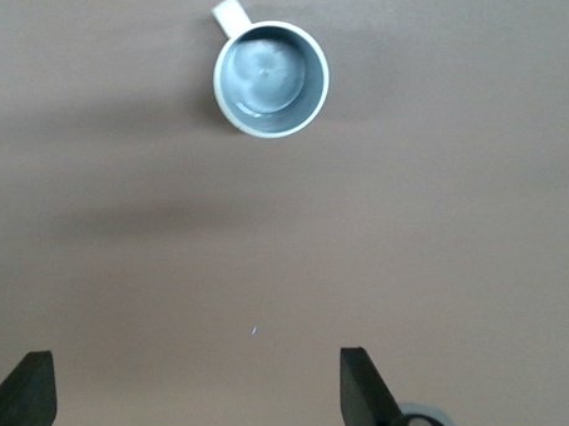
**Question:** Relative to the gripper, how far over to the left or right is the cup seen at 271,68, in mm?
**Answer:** right by 49

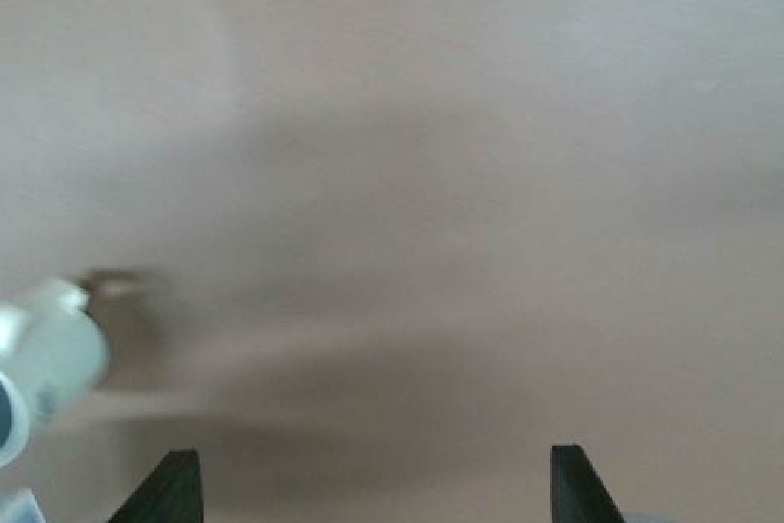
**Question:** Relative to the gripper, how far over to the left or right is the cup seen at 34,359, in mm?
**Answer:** left by 230

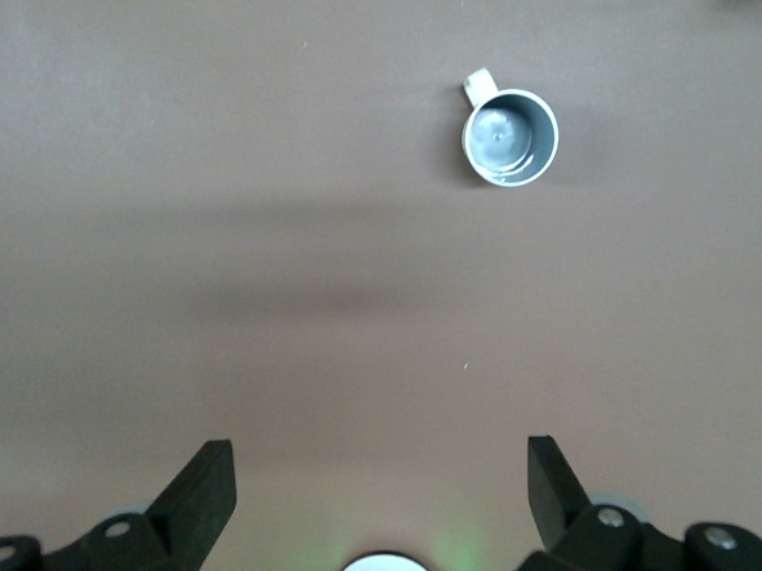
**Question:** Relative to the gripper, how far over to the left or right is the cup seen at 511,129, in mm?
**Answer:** right by 113

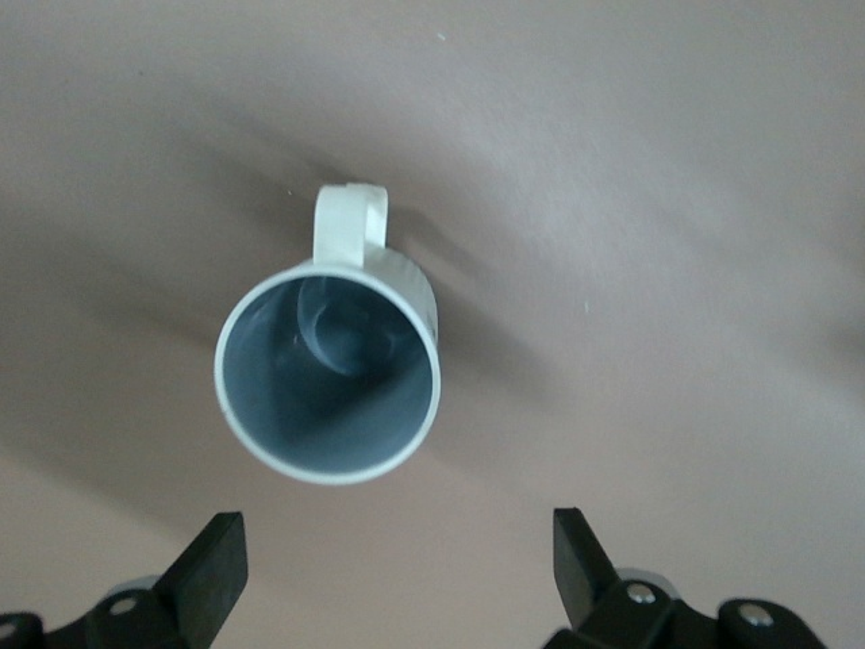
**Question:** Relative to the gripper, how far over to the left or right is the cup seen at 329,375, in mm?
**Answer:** left by 44

